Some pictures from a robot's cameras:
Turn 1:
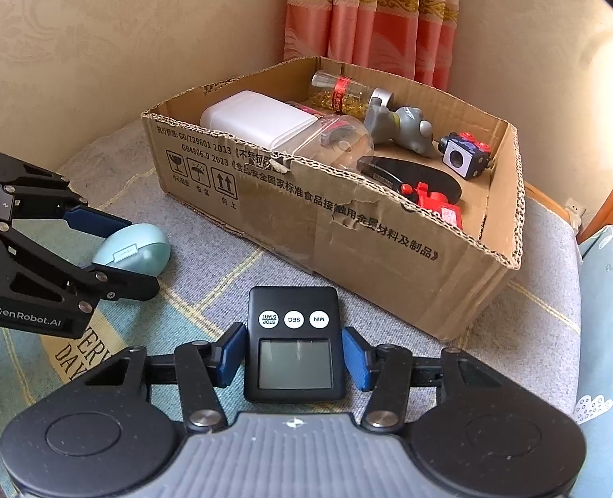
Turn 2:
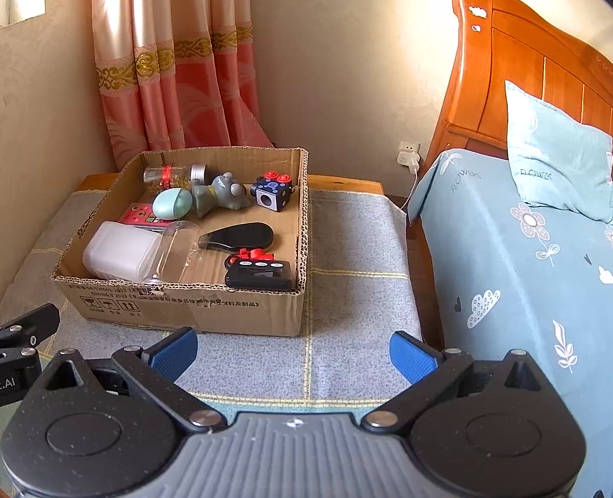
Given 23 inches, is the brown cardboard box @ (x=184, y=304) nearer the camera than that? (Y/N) Y
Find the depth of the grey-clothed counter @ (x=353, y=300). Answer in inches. 12.7
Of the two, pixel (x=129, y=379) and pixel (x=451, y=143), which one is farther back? pixel (x=451, y=143)
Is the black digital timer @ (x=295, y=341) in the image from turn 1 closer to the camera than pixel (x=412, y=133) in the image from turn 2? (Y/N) Y
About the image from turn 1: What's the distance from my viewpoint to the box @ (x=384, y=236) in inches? 5.2
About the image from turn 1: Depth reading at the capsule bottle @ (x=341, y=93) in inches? 11.8
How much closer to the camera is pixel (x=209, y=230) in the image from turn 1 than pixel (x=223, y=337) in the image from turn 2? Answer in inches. 2.5
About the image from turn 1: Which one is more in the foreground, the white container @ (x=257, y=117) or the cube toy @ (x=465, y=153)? white container
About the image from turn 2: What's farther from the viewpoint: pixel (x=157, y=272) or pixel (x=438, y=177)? pixel (x=438, y=177)
